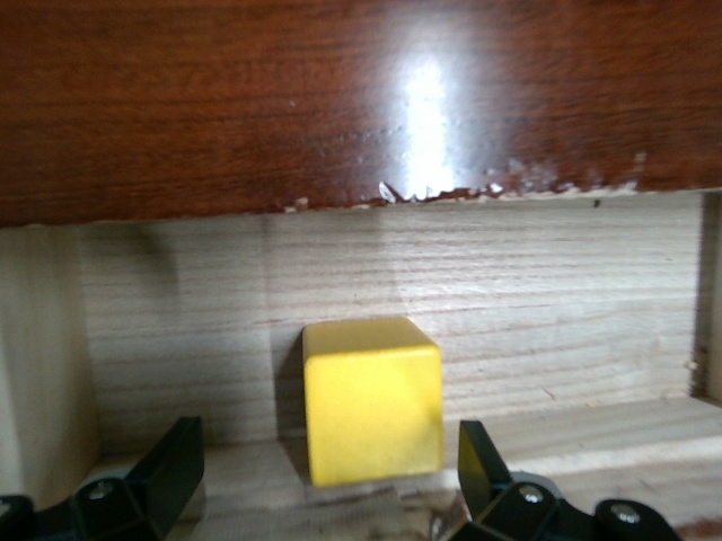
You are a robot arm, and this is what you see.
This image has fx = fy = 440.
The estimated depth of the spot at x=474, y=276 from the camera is 8 inches.
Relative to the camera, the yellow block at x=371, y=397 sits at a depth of 6 inches.
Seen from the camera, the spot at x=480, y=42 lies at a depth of 5 inches.
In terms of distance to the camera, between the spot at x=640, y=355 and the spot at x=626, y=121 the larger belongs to the spot at x=640, y=355.
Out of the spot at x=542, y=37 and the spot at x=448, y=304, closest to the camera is the spot at x=542, y=37.
